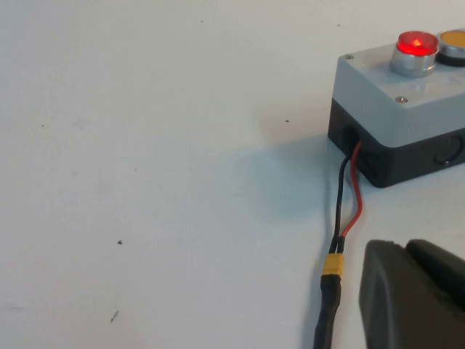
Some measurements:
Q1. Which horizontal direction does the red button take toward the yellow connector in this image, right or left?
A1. Left.

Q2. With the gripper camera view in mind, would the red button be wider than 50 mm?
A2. Nope.

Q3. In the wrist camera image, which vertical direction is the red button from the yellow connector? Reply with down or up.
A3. Up.

